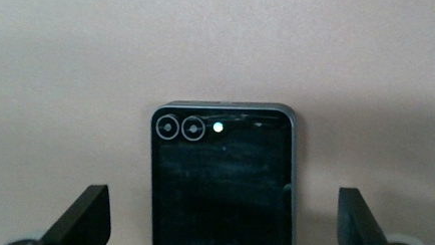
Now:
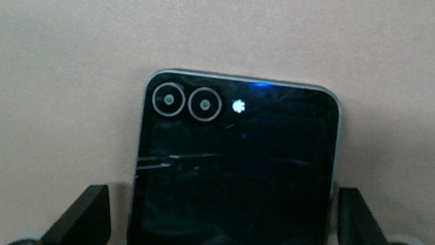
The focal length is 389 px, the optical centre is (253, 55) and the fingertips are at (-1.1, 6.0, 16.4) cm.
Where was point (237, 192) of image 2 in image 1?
[224, 191]
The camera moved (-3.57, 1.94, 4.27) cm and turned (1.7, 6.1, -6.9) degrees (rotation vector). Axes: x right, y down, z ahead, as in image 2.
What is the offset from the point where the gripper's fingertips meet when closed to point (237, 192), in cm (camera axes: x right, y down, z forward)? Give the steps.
Match in image 1: (224, 191)
Lens distortion: small
Without the rotation = (224, 191) rotated by (-1.7, -6.1, 6.9) degrees = (164, 199)
Shift in x = 164 − 237 = -73 px
Pixels from centre = 164 − 253 = -89 px
Depth = (focal length × move right − pixels from centre × move ahead) ÷ shift = (389 × (-3.57) − (-89) × 4.27) ÷ (-73) = (-1388.73 − (-380.03)) ÷ (-73) = -1008.7 ÷ (-73) = 13.8 cm
Right of the camera = (x − centre x) × depth ÷ focal length = (237 − 253) × 13.8 ÷ 389 = -0.6 cm
Down from the camera = (y − centre y) × depth ÷ focal length = (192 − 55) × 13.8 ÷ 389 = 4.9 cm
Offset = (right, down, depth) − fingertips = (-0.6, 4.9, 13.8) − (-1.1, 6.0, 16.4) = (0.5, -1.1, -2.6) cm
Would closing now pinch that exact spot? maybe
